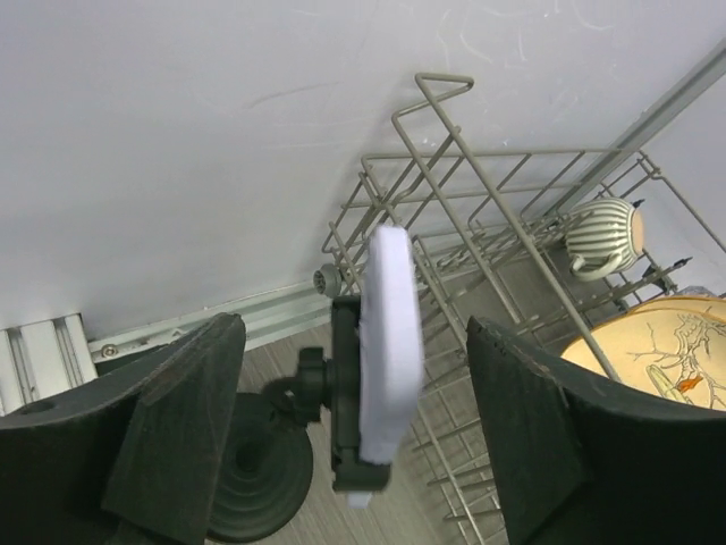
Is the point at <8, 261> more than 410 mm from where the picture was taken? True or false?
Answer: False.
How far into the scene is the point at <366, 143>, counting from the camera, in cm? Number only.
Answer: 36
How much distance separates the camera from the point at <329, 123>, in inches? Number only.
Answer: 13
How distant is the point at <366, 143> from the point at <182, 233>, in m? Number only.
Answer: 0.16
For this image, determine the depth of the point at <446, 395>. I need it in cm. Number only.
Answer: 46
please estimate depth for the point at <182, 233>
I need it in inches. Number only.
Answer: 14
